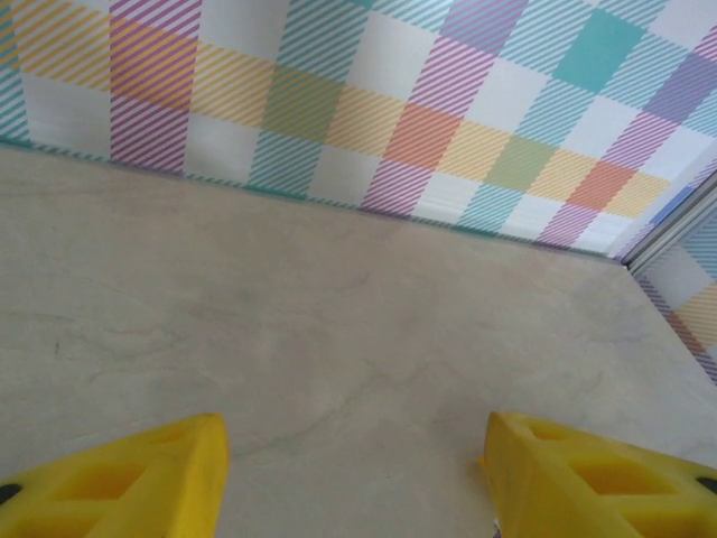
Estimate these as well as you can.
Query: Please compare the spot at (361, 277) and the spot at (233, 287) and say which is nearer to the camera.
Result: the spot at (233, 287)
Query: What's the camera depth reading for the spot at (164, 516)? Measure in centimetres.
Result: about 6.5 cm
Query: Give the depth of the spot at (217, 216) relative to the camera. Measure in centimetres.
Result: about 54.4 cm
Query: Quick one: depth of the spot at (436, 110)? Measure in centimetres.
Result: about 58.8 cm
Query: does the spot at (450, 33) sit further than 31 cm away from the lens
Result: yep
Query: i need the depth for the spot at (577, 213)
Measure in centimetres.
Result: about 78.4 cm
